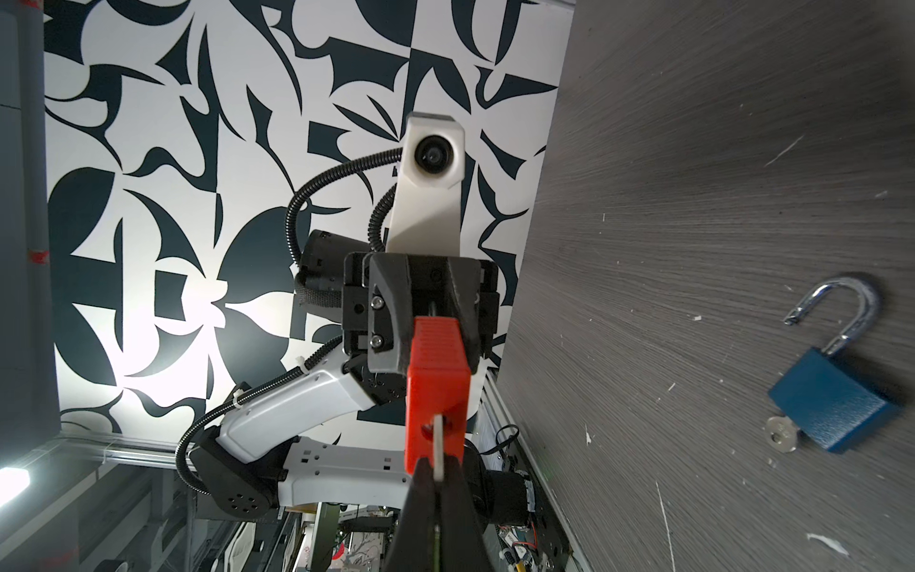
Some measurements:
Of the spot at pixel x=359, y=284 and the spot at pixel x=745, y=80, the spot at pixel x=359, y=284 is higher.
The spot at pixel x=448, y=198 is 8.4 inches above the table.
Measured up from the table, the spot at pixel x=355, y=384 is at 10.3 inches.
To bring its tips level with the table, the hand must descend 8.5 inches.
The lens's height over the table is 9.3 inches.
